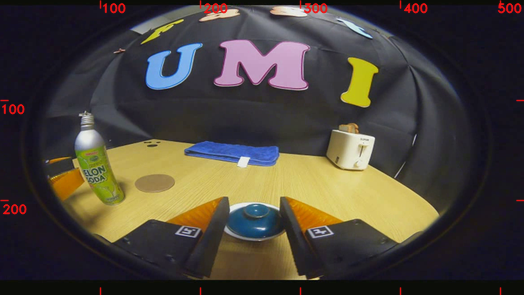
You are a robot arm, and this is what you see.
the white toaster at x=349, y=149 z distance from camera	38.8 cm
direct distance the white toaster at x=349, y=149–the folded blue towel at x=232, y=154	41.4 cm
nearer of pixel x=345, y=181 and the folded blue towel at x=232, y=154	pixel x=345, y=181
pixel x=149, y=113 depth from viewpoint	45.5 cm
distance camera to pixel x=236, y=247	11.7 cm
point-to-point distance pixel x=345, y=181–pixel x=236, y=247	36.6 cm
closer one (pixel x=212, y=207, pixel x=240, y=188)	pixel x=212, y=207
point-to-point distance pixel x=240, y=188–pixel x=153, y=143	54.4 cm
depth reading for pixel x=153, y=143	49.9 cm
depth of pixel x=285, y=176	36.5 cm
